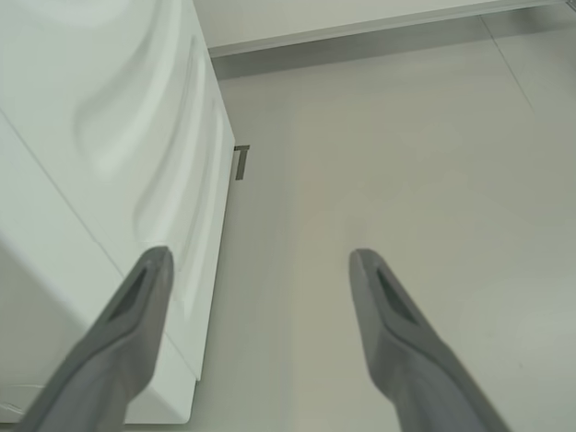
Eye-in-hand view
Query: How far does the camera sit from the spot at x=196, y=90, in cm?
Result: about 52.9 centimeters
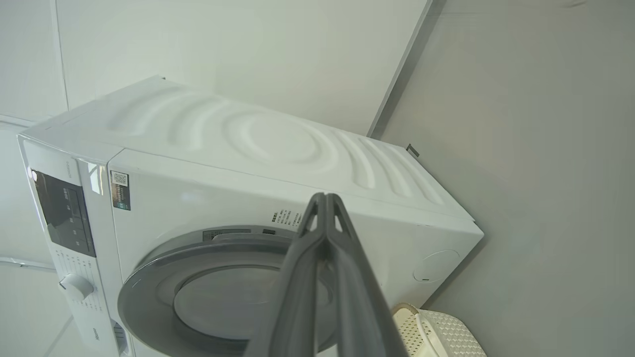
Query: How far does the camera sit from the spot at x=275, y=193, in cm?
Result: about 37.8 centimeters
